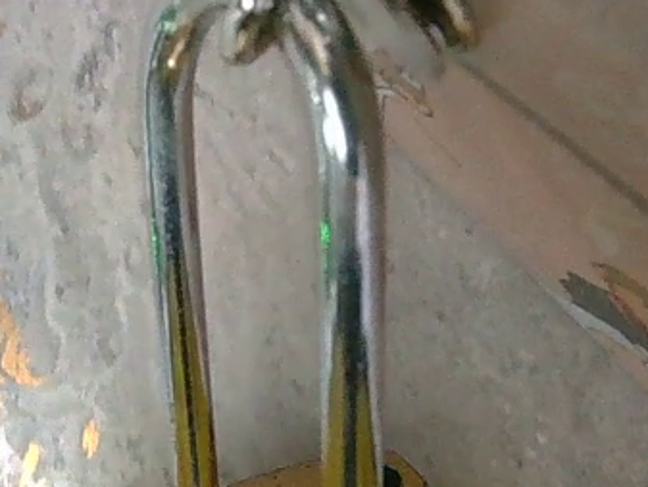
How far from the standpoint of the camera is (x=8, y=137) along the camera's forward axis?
101 mm

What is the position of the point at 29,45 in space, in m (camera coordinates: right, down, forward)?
(-0.041, -0.027, 0.102)

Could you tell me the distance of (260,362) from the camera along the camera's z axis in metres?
0.099

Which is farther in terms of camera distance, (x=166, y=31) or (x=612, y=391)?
(x=612, y=391)

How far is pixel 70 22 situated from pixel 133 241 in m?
0.032

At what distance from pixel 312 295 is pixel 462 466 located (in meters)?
0.030

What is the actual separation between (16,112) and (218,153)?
29mm

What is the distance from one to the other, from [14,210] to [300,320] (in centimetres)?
4.2

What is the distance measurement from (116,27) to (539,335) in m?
0.070

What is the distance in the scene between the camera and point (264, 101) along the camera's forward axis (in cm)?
10.1

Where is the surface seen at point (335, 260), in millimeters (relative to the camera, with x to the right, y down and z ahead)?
(1, 1, 61)

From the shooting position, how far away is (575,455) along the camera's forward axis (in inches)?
3.85

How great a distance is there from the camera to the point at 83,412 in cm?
9.9

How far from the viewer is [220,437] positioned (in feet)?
0.325

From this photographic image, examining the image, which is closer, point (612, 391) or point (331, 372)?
point (331, 372)

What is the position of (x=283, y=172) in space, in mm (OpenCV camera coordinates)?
(-6, -9, 100)

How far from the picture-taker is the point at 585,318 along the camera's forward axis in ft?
0.304

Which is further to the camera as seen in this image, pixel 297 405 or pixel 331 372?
pixel 297 405

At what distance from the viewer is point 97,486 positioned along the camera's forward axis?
0.099m

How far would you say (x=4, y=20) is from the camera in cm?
10.2

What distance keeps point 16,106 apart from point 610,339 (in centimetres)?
8.3
